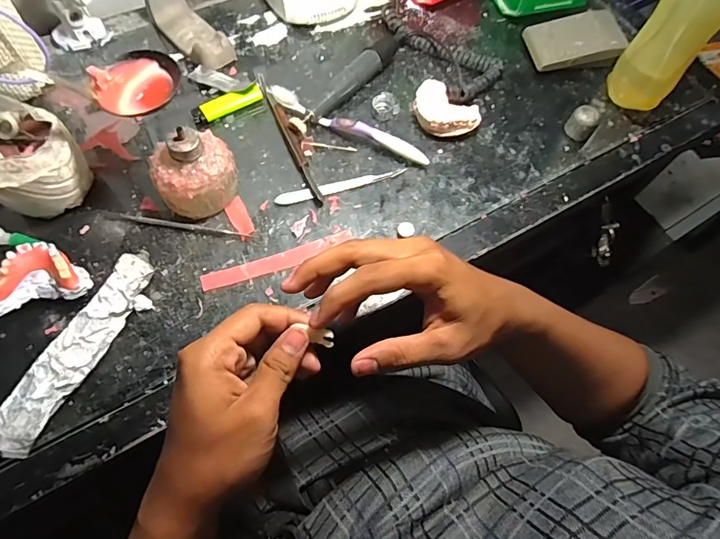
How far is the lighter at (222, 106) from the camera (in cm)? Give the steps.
Edge pixels: (193, 118), (260, 89)
Actual span across the line of sight ≈ 8.1 cm
Span in the image = sqrt((260 - 193)^2 + (118 - 89)^2) = 73 px
Focal length ≈ 450 px
Depth = focal length * actual span / span in the image = 450 * 8.1 / 73 = 49.9 cm
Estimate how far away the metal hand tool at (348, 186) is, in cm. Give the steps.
Edge pixels: (274, 199), (404, 171)
Actual span across the line of sight ≈ 13.7 cm
Span in the image = sqrt((404 - 274)^2 + (199 - 171)^2) = 133 px
Depth = focal length * actual span / span in the image = 450 * 13.7 / 133 = 46.4 cm
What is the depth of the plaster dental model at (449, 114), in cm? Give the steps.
Edge pixels: (416, 89), (475, 129)
Actual span across the line of sight ≈ 7.8 cm
Span in the image = sqrt((475 - 416)^2 + (129 - 89)^2) = 71 px
Depth = focal length * actual span / span in the image = 450 * 7.8 / 71 = 49.4 cm
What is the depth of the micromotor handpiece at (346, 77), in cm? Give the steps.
Edge pixels: (304, 120), (397, 39)
Actual span across the line of sight ≈ 13.8 cm
Span in the image = sqrt((397 - 304)^2 + (120 - 39)^2) = 123 px
Depth = focal length * actual span / span in the image = 450 * 13.8 / 123 = 50.5 cm
